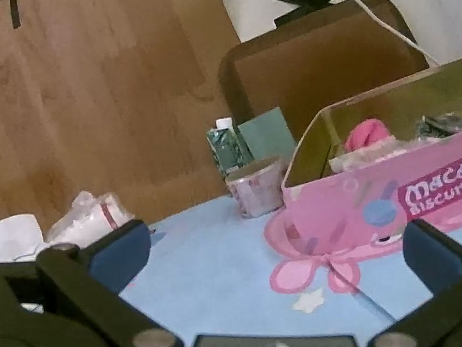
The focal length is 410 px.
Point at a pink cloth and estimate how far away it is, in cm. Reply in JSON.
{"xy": [368, 132], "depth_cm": 45.5}
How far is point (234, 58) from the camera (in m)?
0.711
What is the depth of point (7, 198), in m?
0.719
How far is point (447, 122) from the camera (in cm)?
40.9
